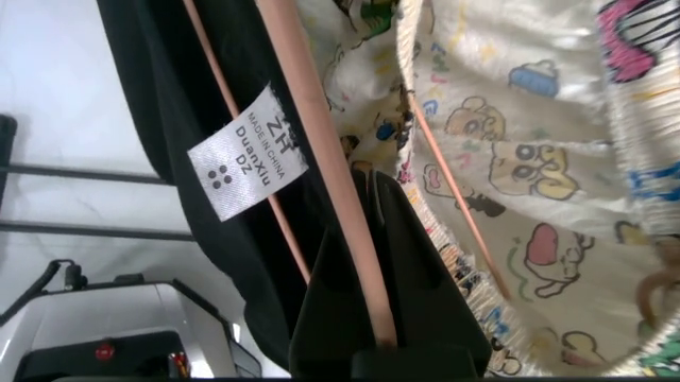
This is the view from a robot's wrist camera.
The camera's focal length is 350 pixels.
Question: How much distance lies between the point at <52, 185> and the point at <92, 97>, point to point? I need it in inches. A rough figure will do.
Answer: ~10 in

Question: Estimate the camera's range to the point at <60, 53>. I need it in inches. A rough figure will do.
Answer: ~37 in

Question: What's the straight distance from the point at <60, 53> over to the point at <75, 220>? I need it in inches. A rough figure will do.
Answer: ~18 in

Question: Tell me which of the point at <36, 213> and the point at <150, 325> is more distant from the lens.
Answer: The point at <36, 213>

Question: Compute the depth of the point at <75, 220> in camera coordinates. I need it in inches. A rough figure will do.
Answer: ~36 in

